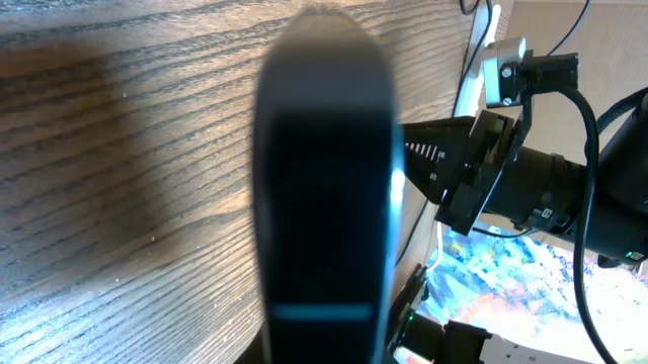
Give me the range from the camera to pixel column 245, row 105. The range from the camera to pixel column 245, row 105 is 15.7 centimeters.
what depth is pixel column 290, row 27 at Looking through the camera, pixel column 290, row 27 is about 16.7 centimeters away.
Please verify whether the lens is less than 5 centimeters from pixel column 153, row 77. no
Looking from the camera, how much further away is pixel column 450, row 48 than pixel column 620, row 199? Taking pixel column 620, row 199 as the reference, pixel column 450, row 48 is farther away by 21.7 centimeters.
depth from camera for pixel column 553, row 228 Seen from the camera, pixel column 553, row 228 lies at a depth of 23.2 centimeters.
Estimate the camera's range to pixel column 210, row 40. Pixel column 210, row 40 is at a depth of 13.1 centimeters.
